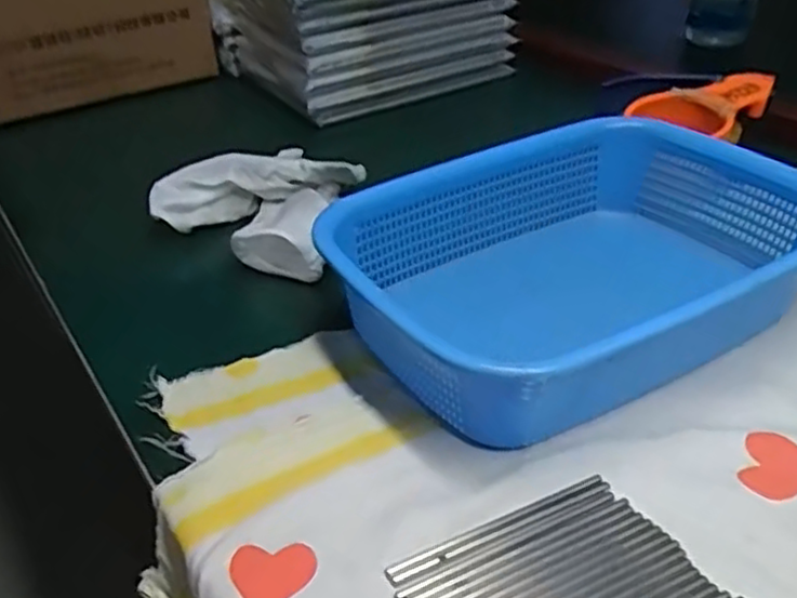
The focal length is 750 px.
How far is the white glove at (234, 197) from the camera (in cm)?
58.5
